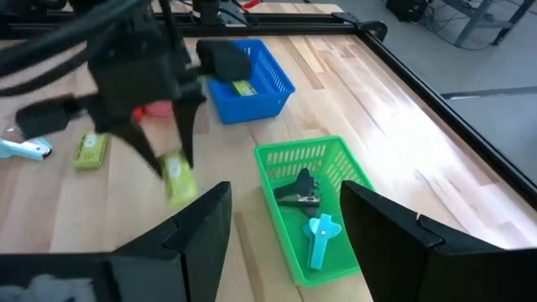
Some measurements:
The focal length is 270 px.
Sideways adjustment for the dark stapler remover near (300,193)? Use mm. right by 25 millimetres
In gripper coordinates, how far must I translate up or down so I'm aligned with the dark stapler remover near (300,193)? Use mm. down by 92 millimetres
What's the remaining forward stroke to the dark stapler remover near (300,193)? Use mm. around 165 millimetres
